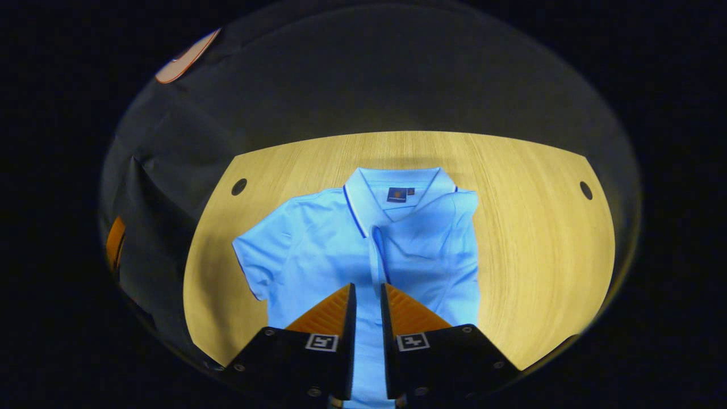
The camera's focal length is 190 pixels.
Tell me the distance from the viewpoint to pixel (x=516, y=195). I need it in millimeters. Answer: About 226 millimeters.
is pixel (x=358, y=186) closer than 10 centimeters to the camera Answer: Nope.
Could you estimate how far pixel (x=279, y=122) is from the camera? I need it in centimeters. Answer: About 32.4 centimeters.
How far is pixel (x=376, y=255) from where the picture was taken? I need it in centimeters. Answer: About 20.5 centimeters.
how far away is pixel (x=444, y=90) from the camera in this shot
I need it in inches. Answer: About 8.4 inches.
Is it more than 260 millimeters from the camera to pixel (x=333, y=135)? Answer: Yep.
